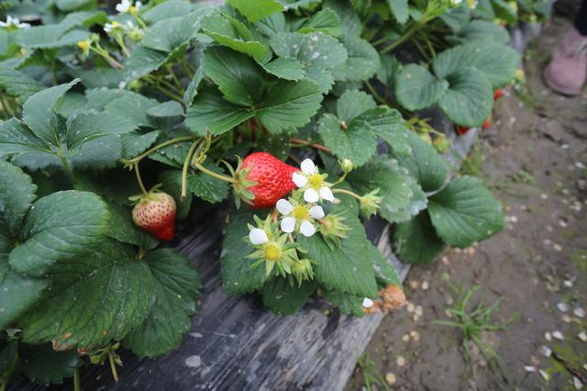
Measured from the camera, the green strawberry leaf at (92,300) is 10 inches away.
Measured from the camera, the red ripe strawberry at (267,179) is 11 inches away.
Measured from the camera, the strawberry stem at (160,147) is 13 inches away.
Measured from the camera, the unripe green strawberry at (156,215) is 12 inches away.
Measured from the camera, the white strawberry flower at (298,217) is 11 inches away.
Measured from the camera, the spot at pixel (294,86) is 13 inches away.
